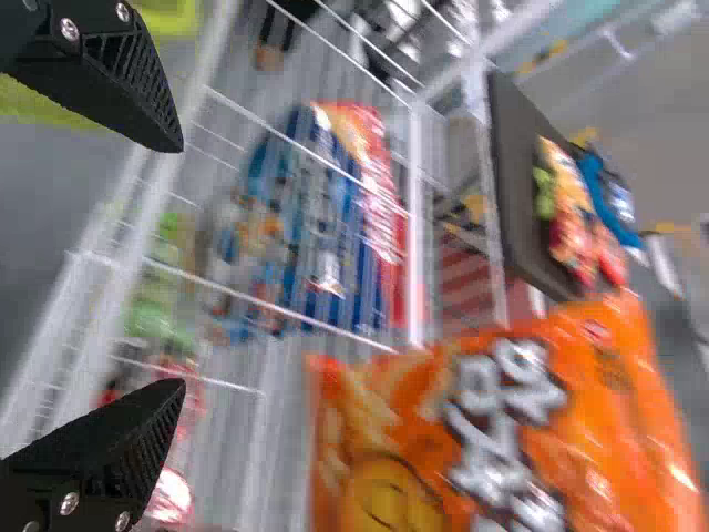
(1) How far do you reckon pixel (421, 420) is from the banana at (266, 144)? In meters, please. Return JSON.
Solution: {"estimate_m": null}
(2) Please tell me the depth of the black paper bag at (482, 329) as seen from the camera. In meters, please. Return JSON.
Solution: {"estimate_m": null}
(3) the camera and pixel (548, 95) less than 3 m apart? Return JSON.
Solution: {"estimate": true}
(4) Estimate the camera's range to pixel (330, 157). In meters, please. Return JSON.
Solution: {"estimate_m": 0.469}
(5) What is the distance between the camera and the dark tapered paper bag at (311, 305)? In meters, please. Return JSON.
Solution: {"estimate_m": null}
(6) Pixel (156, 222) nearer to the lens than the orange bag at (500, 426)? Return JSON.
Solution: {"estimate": false}
